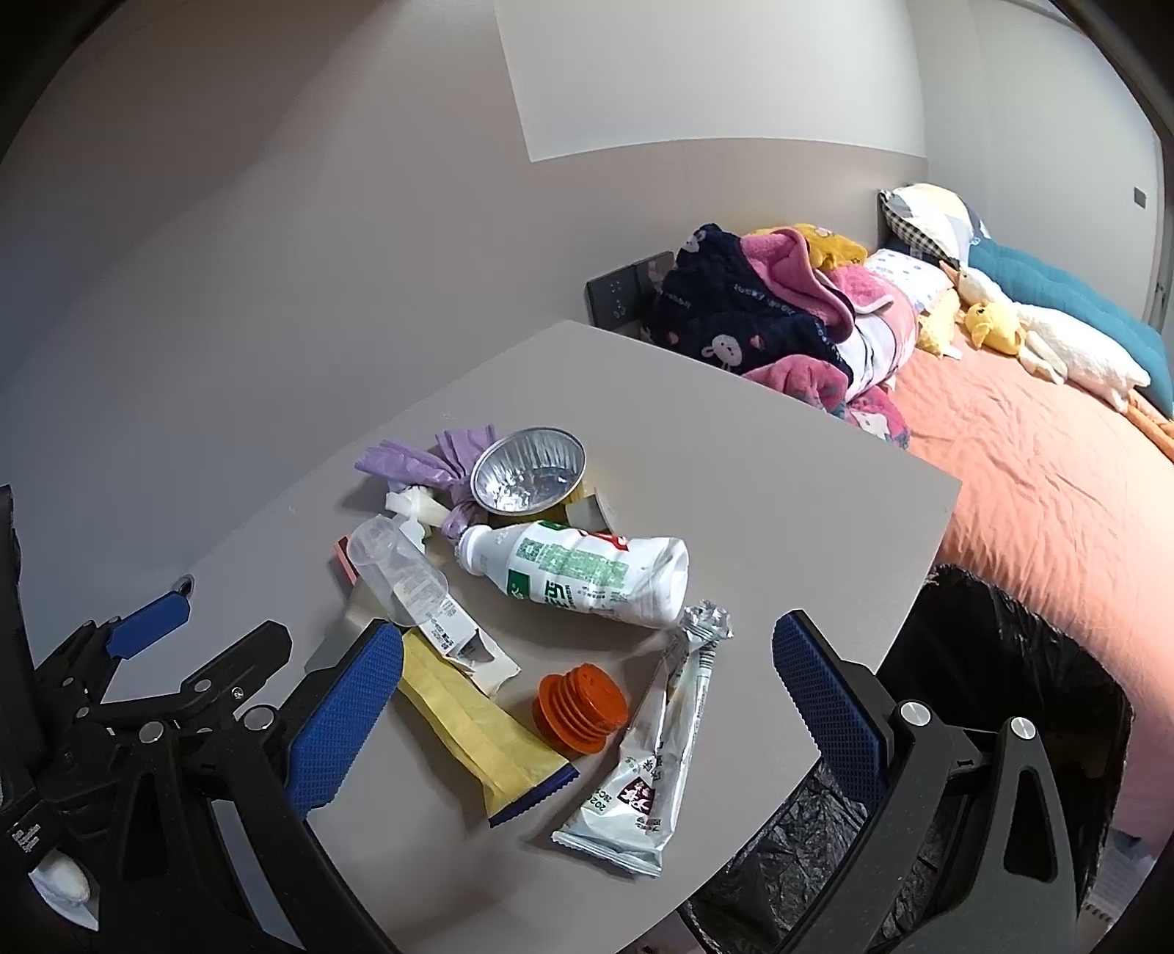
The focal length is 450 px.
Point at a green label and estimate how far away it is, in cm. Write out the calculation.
Position in the image: (588, 577)
Opposite edges: (538, 555), (624, 577)
Size in the image = sqrt((624 - 538)**2 + (577 - 555)**2) = 89 px
True size ~ 4.8 cm
Distance from the camera = focal length * true size / size in the image = 450 * 4.8 / 89 = 24.3 cm
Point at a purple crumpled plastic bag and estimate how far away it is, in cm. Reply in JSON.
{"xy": [426, 467], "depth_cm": 33.4}
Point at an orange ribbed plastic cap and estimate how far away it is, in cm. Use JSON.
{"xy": [584, 709], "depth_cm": 18.1}
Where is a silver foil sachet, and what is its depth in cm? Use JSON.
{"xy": [654, 764], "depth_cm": 18.0}
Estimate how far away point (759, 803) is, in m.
0.163
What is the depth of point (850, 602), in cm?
22.7
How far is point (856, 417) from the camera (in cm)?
57.5
